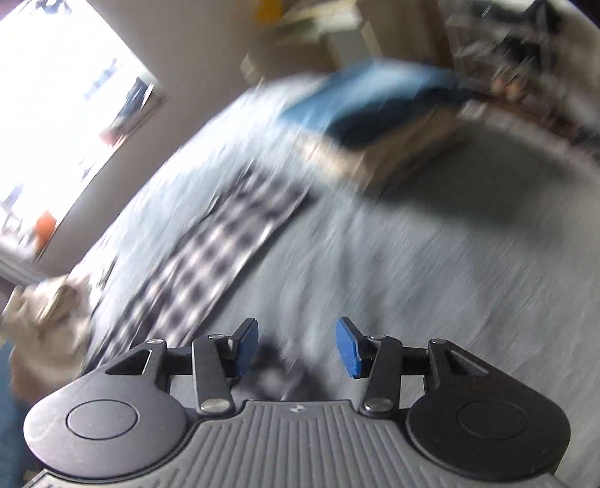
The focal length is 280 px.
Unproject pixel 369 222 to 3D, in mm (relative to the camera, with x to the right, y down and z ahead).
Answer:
(88, -41, 333)

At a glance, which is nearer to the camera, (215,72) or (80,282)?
(80,282)

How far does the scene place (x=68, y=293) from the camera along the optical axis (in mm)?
663

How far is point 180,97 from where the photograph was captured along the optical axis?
1.340m

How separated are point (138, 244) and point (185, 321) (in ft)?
1.194

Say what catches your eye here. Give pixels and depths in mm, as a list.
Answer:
- long checked strip (220, 248): 446 mm
- grey-blue bed cover (431, 285): 254 mm

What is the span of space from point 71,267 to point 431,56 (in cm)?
247.5

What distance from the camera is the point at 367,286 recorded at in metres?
0.290

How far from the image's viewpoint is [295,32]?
43.81 inches

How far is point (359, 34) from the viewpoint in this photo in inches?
36.92

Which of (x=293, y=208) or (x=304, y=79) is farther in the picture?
(x=304, y=79)

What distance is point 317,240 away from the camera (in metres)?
0.358

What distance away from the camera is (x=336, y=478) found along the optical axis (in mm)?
37

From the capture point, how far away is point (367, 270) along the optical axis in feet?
0.984

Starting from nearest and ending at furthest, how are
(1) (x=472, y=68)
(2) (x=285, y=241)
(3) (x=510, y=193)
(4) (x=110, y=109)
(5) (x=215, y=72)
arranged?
(3) (x=510, y=193) → (2) (x=285, y=241) → (1) (x=472, y=68) → (5) (x=215, y=72) → (4) (x=110, y=109)

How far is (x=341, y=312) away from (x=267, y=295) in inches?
4.13

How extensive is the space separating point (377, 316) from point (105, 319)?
617 millimetres

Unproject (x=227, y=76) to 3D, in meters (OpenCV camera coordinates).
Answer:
(-0.418, -1.074, 1.376)
